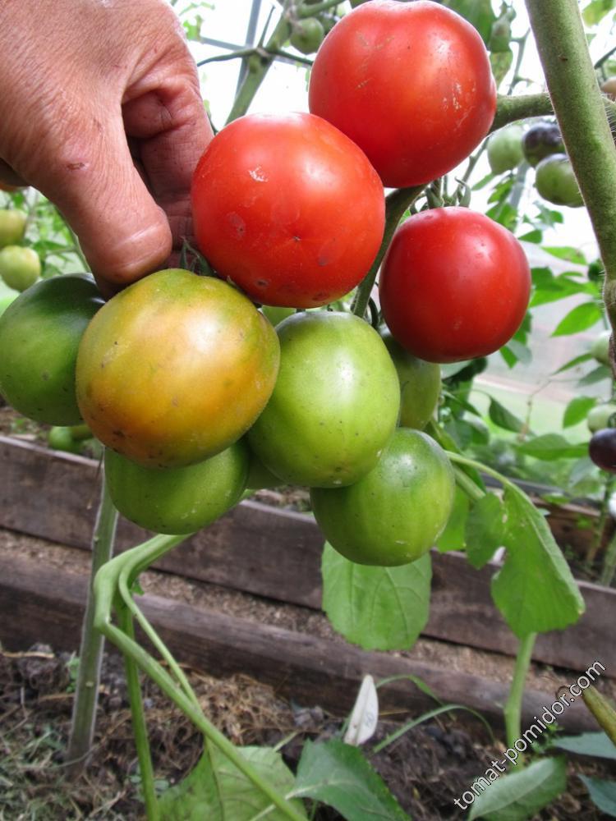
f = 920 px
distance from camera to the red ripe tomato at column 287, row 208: 23 centimeters
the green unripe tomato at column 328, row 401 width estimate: 5 centimeters
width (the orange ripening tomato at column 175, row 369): 5 centimeters
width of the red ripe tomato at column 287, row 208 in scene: 5 centimeters
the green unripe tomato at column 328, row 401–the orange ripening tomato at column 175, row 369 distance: 5 centimeters
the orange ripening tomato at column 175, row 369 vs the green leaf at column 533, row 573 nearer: the orange ripening tomato
